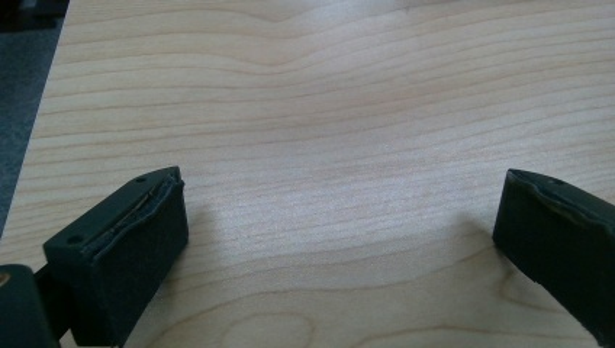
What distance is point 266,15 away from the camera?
145 mm

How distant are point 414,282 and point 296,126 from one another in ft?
0.221

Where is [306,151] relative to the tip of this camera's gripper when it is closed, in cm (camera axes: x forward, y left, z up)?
(0.4, 1.0, 1.0)

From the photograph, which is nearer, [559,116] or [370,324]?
[370,324]

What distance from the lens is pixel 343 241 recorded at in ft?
0.334

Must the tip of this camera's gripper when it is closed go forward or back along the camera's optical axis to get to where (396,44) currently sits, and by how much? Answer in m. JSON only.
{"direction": "forward", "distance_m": 0.025}

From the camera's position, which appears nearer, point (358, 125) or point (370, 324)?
point (370, 324)

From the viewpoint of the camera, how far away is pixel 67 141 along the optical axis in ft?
0.389

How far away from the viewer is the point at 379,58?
0.134 metres

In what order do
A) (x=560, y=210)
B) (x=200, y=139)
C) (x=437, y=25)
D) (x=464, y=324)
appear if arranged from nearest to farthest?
(x=560, y=210) → (x=464, y=324) → (x=200, y=139) → (x=437, y=25)

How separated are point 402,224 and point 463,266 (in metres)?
0.022

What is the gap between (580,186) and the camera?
10.9 centimetres

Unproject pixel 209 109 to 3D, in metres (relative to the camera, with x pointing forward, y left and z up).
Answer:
(0.124, 0.039, 0.026)

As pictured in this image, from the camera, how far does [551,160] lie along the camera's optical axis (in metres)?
0.113

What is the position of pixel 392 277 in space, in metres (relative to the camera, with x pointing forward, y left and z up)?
(0.097, -0.026, -0.032)

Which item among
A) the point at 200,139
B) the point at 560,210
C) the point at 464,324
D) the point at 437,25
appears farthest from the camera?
the point at 437,25

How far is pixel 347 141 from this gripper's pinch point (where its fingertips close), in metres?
0.016

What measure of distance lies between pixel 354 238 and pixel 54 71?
14.2 cm

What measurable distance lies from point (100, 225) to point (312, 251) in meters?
0.060

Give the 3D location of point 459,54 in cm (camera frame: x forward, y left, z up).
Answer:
(13.4, -6.5, 5.1)

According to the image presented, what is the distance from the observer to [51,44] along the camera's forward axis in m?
0.990

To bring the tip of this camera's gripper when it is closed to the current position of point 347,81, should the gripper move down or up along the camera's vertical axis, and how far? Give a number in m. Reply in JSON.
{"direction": "up", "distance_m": 0.040}

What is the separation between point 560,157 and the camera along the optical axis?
0.113m

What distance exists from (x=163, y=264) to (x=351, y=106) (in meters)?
0.086

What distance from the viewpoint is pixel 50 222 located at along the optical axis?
0.105 m

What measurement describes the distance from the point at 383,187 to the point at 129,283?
0.079 m

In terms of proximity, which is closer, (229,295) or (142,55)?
(229,295)
